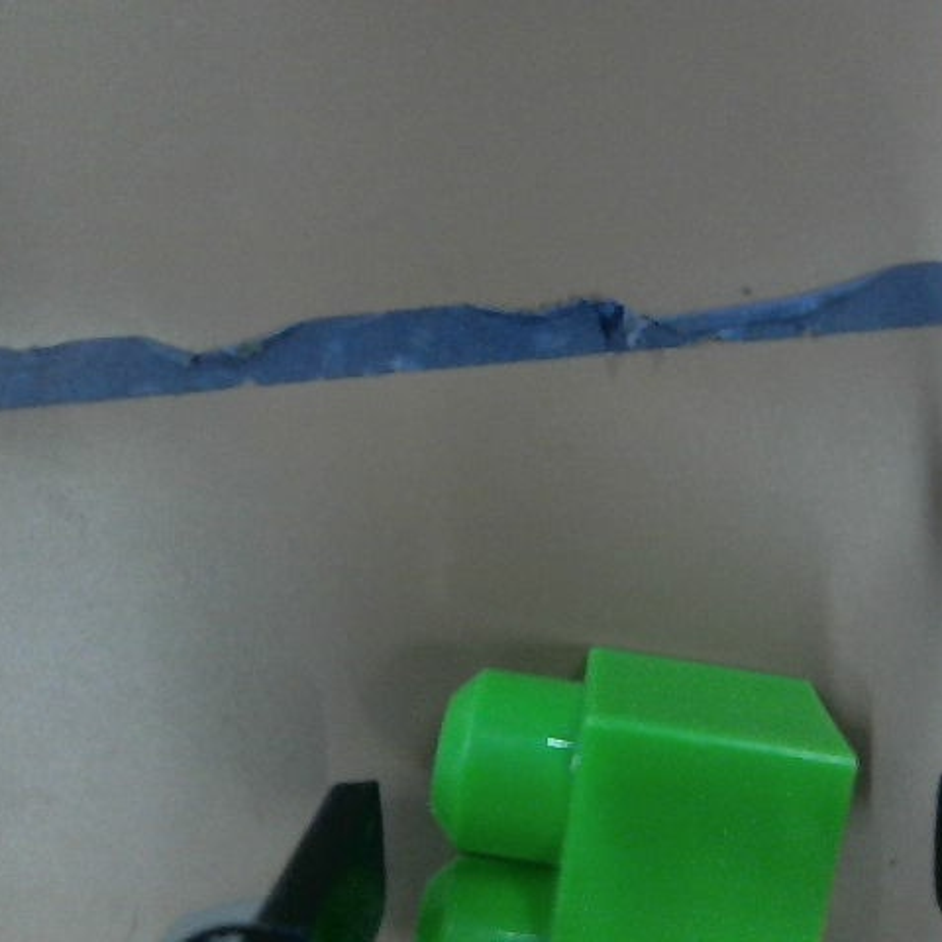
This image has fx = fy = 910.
measured fingertip distance to the block at [642, 805] (cm): 4
